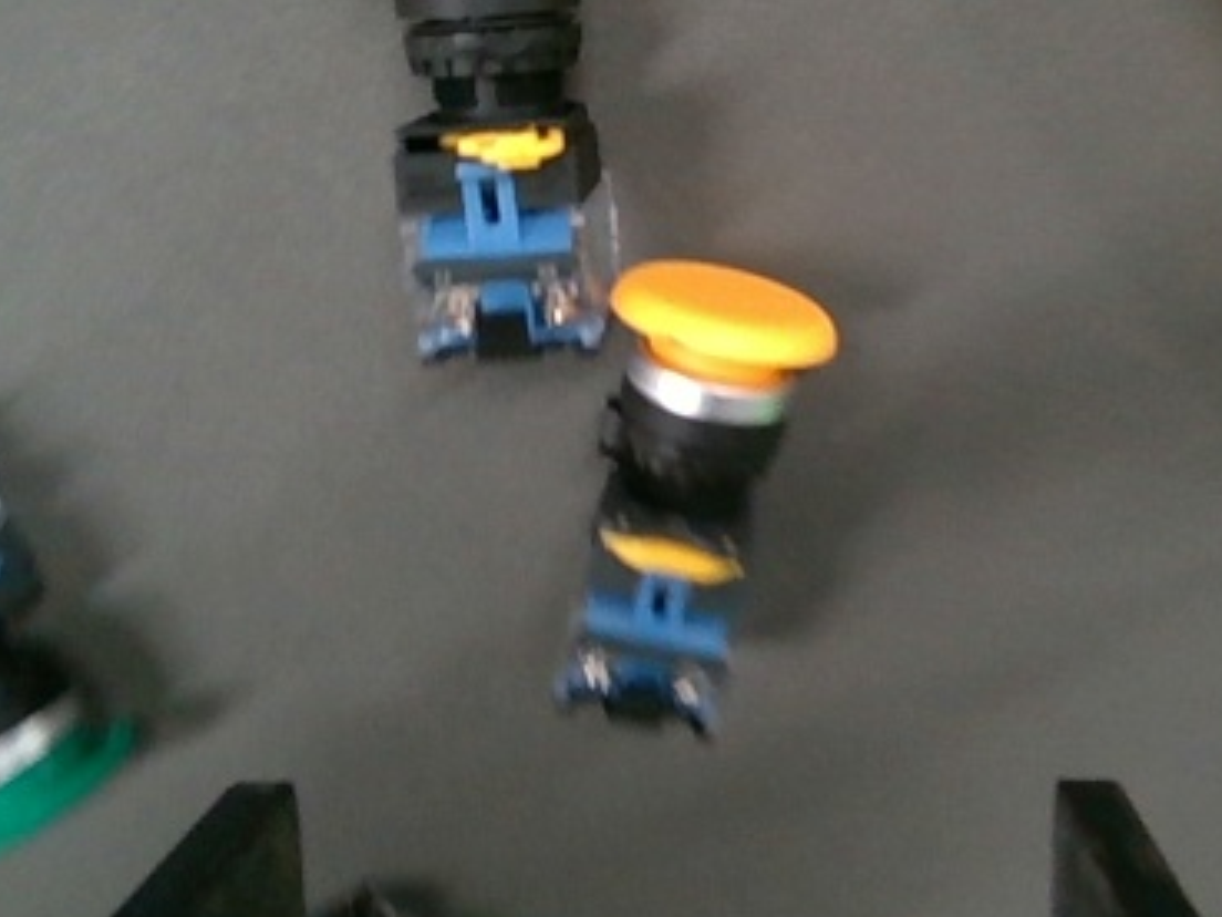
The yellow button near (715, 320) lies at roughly 8.3 inches from the camera.
